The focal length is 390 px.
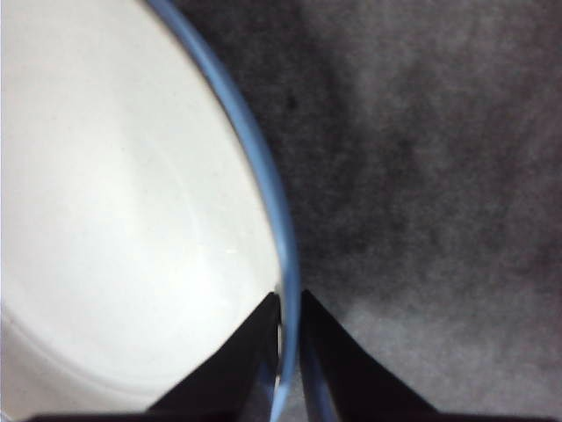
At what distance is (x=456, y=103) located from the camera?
0.319 ft

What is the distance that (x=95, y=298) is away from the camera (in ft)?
0.60

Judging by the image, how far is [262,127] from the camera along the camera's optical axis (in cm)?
12.4

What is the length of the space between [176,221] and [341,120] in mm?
75

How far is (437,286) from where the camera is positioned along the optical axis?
4.48 inches

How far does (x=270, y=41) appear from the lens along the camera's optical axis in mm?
113

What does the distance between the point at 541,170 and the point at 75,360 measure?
21.9 centimetres

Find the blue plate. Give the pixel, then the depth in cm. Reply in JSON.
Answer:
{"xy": [263, 175], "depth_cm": 11.0}

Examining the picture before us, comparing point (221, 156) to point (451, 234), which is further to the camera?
point (221, 156)

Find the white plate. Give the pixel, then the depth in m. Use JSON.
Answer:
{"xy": [114, 221], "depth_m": 0.164}

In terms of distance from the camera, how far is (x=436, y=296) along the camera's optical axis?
4.52 inches

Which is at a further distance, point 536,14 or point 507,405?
point 507,405

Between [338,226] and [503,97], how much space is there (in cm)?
5.5

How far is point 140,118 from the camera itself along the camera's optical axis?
14.0cm

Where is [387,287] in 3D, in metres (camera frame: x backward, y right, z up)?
(-0.121, 0.030, -0.024)

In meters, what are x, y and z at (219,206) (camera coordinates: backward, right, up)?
(-0.137, -0.024, 0.001)

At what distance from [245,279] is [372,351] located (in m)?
0.05

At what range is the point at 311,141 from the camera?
11.8cm

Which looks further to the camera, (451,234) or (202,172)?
(202,172)
